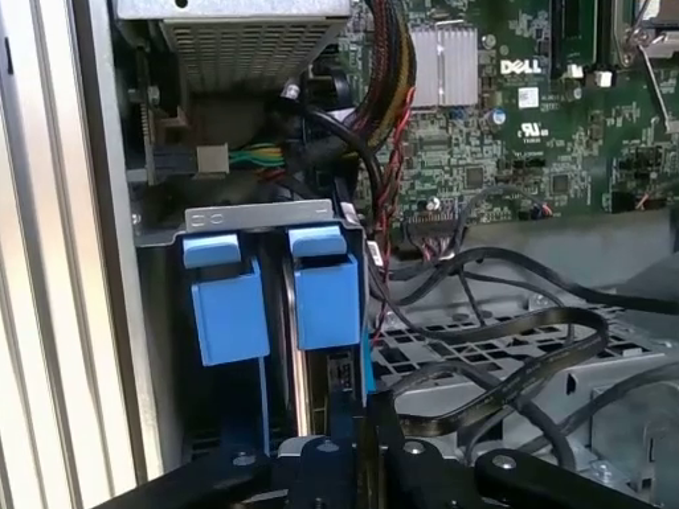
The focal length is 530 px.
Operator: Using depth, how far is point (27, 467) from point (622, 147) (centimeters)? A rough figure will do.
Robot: 42 centimeters
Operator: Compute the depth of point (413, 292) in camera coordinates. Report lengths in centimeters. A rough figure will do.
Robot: 32 centimeters
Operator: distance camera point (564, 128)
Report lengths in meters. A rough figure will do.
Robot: 0.33 meters
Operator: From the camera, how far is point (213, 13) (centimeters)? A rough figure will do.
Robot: 14 centimeters
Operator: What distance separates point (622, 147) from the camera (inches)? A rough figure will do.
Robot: 13 inches
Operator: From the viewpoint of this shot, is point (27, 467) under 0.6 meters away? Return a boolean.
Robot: True
